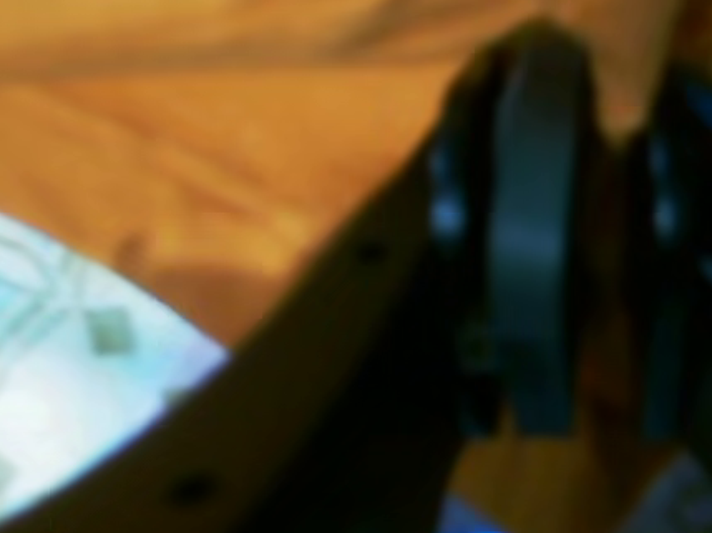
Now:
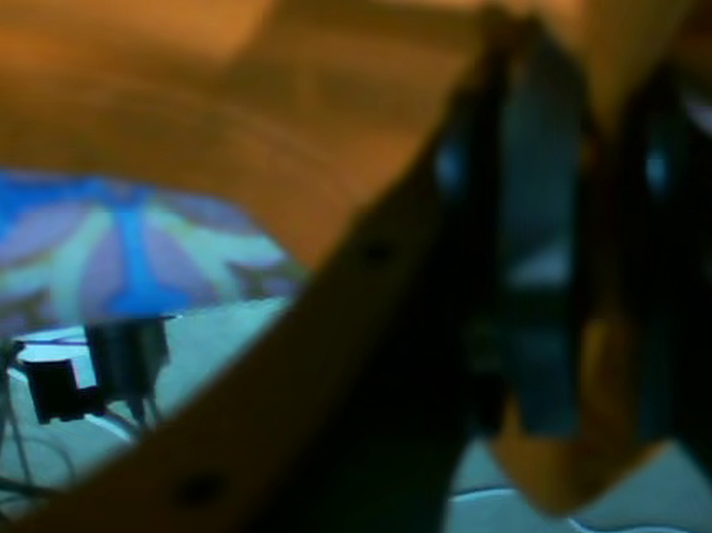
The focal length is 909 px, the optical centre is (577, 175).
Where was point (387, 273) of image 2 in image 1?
on the gripper
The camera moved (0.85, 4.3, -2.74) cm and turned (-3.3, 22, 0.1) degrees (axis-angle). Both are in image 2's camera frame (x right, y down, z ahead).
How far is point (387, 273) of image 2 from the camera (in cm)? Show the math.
In image 1: it moves with the camera, so can't triangulate
Estimated depth ≈ 8.2 cm
